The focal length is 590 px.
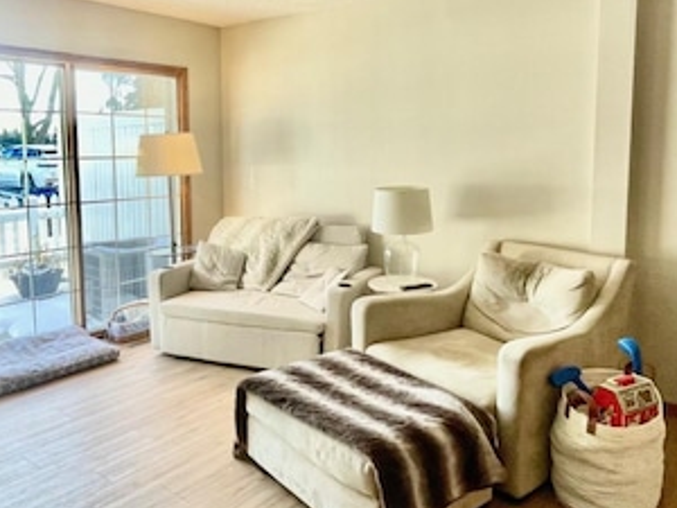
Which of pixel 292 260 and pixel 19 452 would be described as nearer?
pixel 19 452

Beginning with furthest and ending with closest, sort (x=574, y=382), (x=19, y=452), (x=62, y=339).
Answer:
(x=62, y=339), (x=19, y=452), (x=574, y=382)

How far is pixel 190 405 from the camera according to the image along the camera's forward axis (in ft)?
10.6

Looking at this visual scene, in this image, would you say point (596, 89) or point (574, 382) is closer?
point (574, 382)

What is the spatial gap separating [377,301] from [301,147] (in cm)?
185

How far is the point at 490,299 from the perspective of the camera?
9.96ft

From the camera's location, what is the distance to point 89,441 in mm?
2855

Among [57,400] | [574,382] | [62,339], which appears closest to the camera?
[574,382]

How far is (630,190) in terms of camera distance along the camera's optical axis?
9.81 feet

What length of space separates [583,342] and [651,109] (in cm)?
130

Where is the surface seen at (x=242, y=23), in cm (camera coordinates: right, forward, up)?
(-77, 461, 186)

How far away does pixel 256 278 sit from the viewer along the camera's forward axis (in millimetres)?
4061

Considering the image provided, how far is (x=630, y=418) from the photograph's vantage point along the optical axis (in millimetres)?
2139

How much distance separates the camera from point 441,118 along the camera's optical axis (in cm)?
365

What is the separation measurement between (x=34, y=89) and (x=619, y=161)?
11.7 feet

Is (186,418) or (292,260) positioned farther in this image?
(292,260)

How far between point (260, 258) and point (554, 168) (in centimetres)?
201

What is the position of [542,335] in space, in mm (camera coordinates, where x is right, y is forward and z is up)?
(903, 2602, -349)

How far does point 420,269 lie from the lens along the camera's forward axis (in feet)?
12.7

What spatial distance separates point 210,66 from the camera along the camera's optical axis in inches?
188

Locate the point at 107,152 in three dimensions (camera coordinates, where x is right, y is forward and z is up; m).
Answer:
(-1.67, 4.25, 0.75)

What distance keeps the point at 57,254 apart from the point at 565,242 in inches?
129

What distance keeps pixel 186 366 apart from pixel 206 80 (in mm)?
2337
